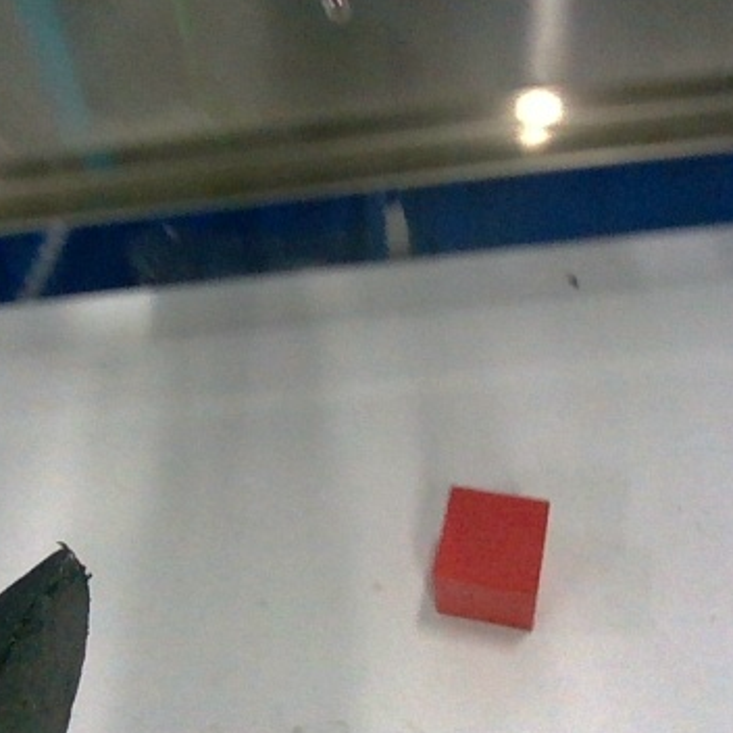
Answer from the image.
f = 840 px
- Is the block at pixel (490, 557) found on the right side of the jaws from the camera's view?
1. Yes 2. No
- 1.
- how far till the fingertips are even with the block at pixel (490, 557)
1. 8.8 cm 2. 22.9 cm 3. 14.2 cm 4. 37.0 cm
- 3.
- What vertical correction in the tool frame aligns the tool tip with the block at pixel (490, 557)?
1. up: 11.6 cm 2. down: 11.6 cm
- 2.
